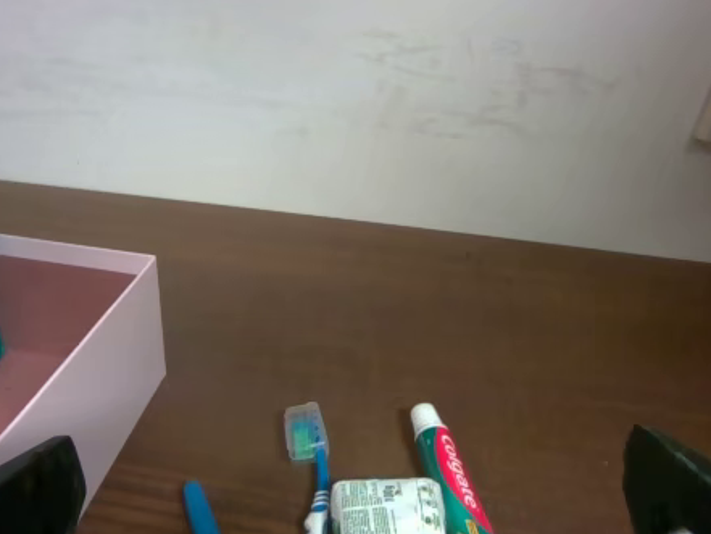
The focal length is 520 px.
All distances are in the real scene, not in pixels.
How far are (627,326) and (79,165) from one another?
61.6cm

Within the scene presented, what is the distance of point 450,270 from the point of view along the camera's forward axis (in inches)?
21.66

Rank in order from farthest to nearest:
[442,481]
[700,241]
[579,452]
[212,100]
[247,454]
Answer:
[700,241] > [212,100] > [579,452] > [247,454] > [442,481]

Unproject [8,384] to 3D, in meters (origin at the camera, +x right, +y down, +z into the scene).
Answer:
(-0.226, 0.077, 0.328)

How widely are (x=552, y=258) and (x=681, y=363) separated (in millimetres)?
187

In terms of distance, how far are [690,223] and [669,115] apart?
0.14 m

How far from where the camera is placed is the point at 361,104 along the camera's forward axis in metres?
0.56

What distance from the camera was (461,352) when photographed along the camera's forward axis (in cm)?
42.4

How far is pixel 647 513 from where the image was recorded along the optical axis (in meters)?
0.09

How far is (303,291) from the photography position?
0.48 meters

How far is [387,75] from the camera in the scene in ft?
1.79

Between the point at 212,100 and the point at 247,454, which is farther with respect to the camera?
the point at 212,100

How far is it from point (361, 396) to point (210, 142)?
1.194 feet

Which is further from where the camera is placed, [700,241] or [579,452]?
[700,241]

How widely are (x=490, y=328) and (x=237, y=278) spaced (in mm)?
233

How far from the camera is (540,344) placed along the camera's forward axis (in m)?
0.45

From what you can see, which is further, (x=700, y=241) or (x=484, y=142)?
(x=700, y=241)

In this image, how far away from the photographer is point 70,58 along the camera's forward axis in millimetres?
548

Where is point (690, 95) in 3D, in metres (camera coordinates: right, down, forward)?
(0.341, -0.174, 0.545)

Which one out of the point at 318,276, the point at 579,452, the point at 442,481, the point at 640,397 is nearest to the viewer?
the point at 442,481

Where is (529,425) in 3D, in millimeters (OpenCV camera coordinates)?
(118, 107, 359)

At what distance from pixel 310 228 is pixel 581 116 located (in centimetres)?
31.3

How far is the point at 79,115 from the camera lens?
0.58 metres
